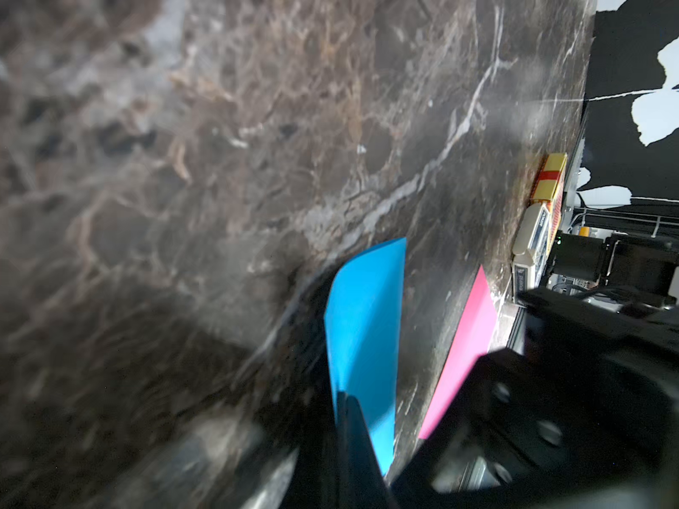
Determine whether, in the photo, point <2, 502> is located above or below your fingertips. In the photo, point <2, 502> is below the fingertips.
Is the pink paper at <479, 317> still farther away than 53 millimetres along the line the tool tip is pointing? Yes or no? yes
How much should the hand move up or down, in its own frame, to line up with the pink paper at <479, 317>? Move 66 millimetres down.
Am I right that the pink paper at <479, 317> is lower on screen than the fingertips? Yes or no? No.
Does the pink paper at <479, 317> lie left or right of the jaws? Right, judging by the image.
